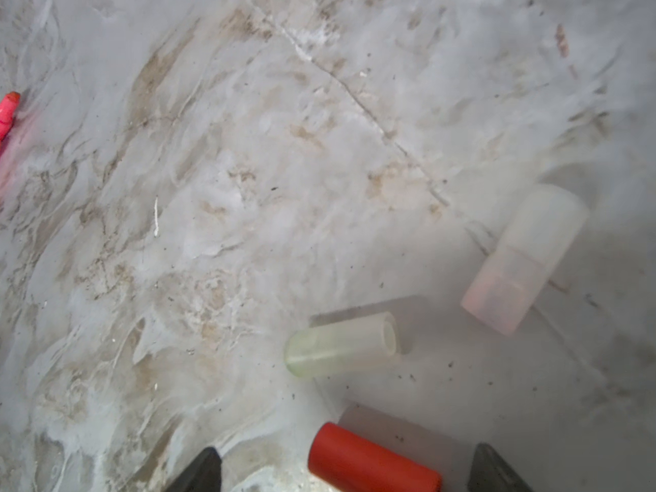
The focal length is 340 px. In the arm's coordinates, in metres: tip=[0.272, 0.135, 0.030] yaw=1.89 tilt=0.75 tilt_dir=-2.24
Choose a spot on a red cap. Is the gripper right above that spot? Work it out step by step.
Red cap: at (375, 481)
Where the gripper would land: (358, 457)
Error right in the image ≈ 0.006 m
Error up in the image ≈ -0.005 m
Image right, in the arm's axes = (cos(yaw), sin(yaw)) = (cos(1.89), sin(1.89)) = (-0.314, 0.949)
Image up, in the arm's axes = (-sin(yaw), cos(yaw)) = (-0.949, -0.314)
Move = error right · image right + error up · image up = 0.006 · (-0.314, 0.949) + (-0.005) · (-0.949, -0.314) = (0.003, 0.007) m
Goal = tip + move = (0.272, 0.135) + (0.003, 0.007) = (0.275, 0.142) m
Length of the move = √(0.003² + 0.007²) = 0.008 m
Lined up (within 0.02 m)? 0.008 < 0.02, so yes
